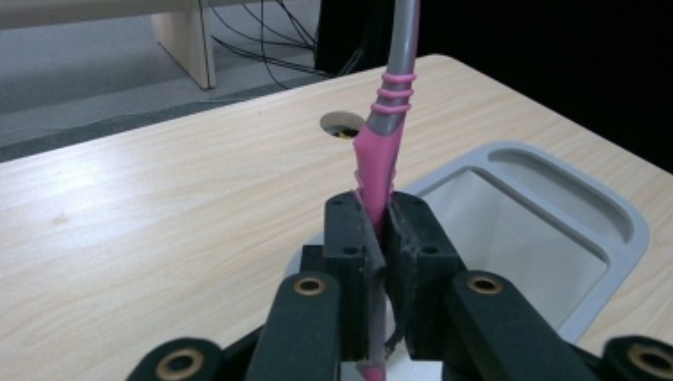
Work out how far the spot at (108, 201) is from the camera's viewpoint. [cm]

About 28.5 centimeters.

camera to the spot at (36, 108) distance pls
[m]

About 1.378 meters.

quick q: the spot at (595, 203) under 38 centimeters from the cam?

Yes.

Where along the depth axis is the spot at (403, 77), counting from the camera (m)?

About 0.098 meters.

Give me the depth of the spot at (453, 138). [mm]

About 404 millimeters.

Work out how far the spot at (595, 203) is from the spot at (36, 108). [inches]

About 67.2 inches.

